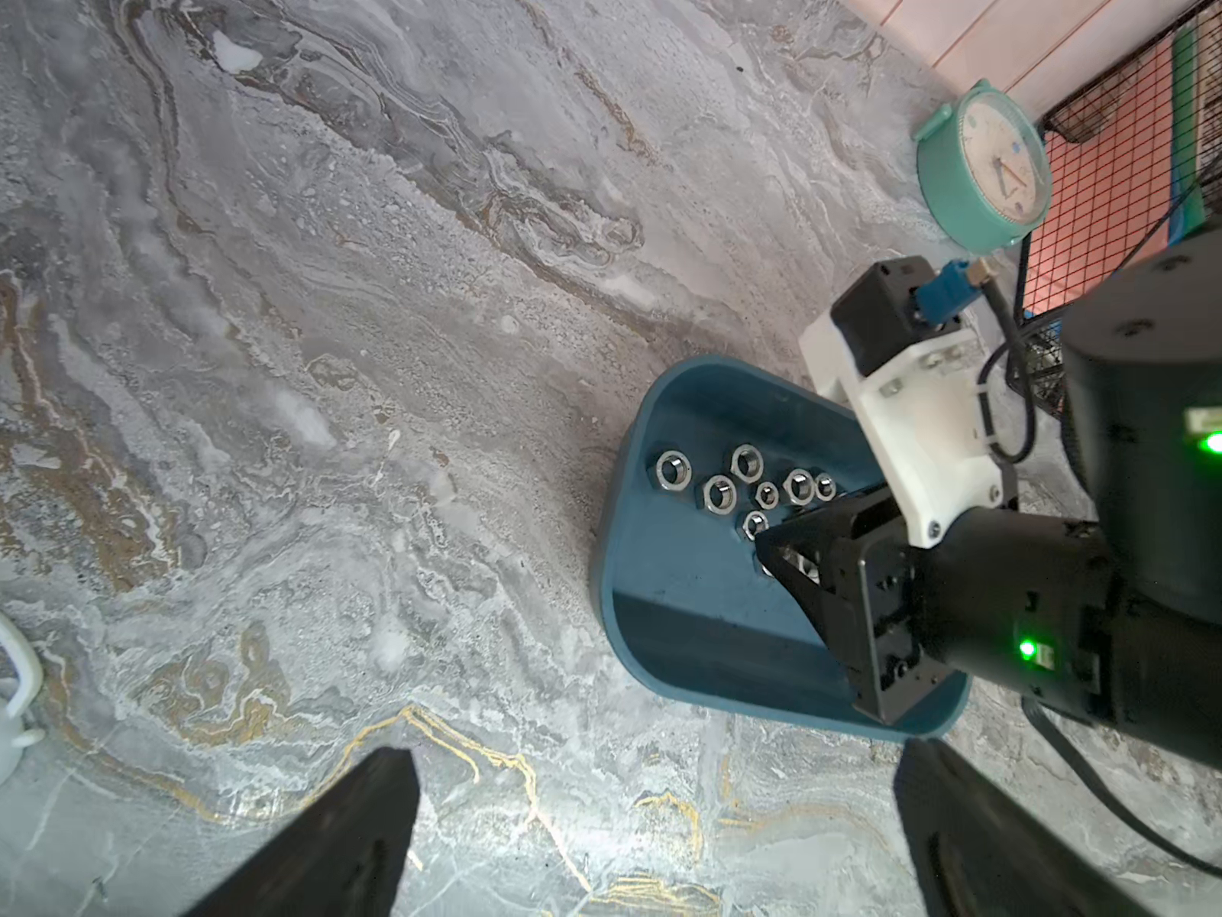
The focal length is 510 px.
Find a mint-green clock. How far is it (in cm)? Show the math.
Pixel: (984, 170)
Edges: (940, 106), (1024, 234)
Apparent size = sqrt((1024 - 940)^2 + (234 - 106)^2) = 153 px
Physical size: about 12.4 cm
Distance = focal length * physical size / apparent size = 510 * 12.4 / 153 = 41.3 cm
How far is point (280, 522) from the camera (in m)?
0.24
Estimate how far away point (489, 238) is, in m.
0.30
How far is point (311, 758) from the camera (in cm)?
23.3
